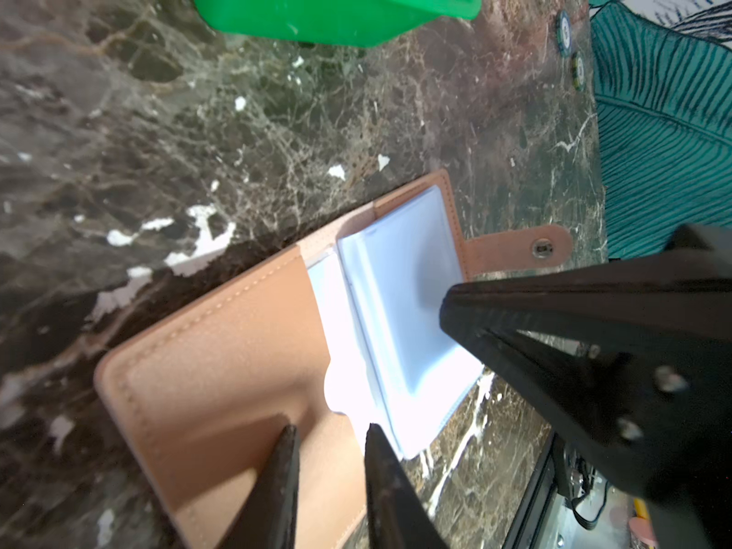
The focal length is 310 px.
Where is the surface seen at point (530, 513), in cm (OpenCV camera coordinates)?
(12.9, 17.8, 27.0)

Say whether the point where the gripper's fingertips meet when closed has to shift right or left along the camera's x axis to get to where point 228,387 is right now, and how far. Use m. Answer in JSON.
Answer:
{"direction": "left", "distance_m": 0.024}

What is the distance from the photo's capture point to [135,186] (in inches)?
2.71

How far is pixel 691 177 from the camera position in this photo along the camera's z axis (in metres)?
0.486

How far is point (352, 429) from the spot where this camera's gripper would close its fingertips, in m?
0.023

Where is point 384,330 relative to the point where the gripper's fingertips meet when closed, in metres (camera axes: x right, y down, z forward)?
(0.019, -0.028, 0.030)

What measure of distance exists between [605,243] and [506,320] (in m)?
0.475

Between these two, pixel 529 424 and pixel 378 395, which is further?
pixel 529 424

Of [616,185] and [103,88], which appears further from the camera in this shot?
[616,185]

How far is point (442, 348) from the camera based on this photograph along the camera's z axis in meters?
0.153

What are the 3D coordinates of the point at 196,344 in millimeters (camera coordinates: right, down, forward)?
(-43, 16, 73)

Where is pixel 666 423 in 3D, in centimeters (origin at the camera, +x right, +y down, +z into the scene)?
(8.5, 4.0, 10.1)

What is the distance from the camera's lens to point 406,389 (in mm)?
133

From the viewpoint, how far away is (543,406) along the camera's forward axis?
0.403ft

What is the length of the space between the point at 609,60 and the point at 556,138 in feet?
0.963

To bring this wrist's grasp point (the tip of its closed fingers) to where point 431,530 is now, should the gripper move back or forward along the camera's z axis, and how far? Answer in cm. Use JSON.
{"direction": "back", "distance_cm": 3.3}

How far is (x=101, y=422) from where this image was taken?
65mm

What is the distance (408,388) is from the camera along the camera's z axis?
134 mm

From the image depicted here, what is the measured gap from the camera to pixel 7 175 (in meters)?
0.053

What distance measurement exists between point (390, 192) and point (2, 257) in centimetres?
12.3

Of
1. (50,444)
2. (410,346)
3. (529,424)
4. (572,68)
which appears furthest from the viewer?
(572,68)

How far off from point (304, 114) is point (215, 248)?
5.5cm

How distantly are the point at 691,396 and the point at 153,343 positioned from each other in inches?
5.49

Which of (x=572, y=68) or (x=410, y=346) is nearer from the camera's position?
(x=410, y=346)

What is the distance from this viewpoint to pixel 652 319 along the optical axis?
0.311ft

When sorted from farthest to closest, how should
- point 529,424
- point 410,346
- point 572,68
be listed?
point 572,68 > point 529,424 > point 410,346

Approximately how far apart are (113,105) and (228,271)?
4.6cm
